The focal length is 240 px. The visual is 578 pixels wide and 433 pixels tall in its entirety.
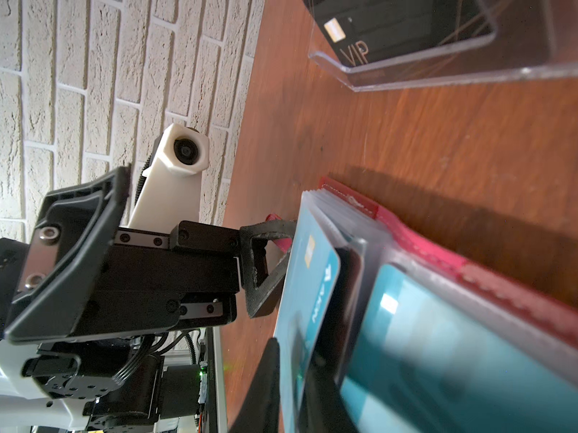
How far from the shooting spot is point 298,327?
0.095m

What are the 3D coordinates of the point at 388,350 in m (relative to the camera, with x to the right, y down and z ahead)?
(0.028, 0.035, 0.070)

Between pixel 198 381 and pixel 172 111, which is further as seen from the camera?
pixel 172 111

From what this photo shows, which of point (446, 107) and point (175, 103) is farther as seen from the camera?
point (175, 103)

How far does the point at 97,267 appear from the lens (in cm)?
9.7

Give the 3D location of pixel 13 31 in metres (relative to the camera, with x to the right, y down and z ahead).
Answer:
(-0.474, -0.299, 0.413)

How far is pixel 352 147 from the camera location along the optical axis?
127 mm

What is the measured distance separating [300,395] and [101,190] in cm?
9.9

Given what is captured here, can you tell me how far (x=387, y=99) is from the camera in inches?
4.22

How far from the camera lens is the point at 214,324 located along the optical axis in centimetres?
17.6

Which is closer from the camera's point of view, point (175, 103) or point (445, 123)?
point (445, 123)

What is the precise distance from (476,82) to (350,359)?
0.088 metres

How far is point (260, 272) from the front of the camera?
0.596 feet

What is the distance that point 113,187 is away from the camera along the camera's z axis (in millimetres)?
85

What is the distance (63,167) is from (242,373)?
1.760ft

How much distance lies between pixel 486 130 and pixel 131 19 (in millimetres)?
625

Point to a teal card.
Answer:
(307, 296)

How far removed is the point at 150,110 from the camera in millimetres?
515
